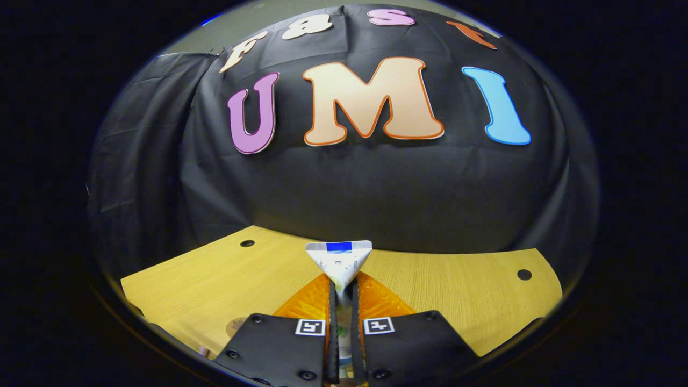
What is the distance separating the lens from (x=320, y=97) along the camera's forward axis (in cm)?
38.6

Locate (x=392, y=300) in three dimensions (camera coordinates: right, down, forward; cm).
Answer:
(2.9, 7.0, 8.4)

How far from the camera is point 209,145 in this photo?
20.52 inches

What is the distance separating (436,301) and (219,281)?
1.616 ft

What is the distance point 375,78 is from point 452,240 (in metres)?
0.531

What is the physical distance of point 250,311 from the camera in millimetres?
227

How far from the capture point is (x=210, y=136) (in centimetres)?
50.6

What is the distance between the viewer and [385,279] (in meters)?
0.346

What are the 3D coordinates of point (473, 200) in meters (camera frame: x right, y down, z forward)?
(0.328, 0.006, 0.347)

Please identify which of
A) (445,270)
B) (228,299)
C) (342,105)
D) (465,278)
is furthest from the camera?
(342,105)

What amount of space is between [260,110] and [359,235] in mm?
529

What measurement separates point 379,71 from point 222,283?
0.728m

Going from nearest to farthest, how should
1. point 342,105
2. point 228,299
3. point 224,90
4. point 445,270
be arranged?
point 228,299 < point 445,270 < point 342,105 < point 224,90

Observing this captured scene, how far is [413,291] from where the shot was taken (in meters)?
0.291

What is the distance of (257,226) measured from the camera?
2.069 ft

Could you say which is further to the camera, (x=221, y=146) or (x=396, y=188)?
(x=221, y=146)

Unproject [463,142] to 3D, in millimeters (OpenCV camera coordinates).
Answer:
(291, -155, 328)

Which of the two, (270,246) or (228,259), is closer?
(228,259)

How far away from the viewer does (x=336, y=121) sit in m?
0.400

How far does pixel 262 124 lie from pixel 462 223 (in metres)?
0.652

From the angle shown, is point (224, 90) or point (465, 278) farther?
point (224, 90)

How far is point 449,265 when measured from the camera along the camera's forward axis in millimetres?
348

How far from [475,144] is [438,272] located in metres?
0.365
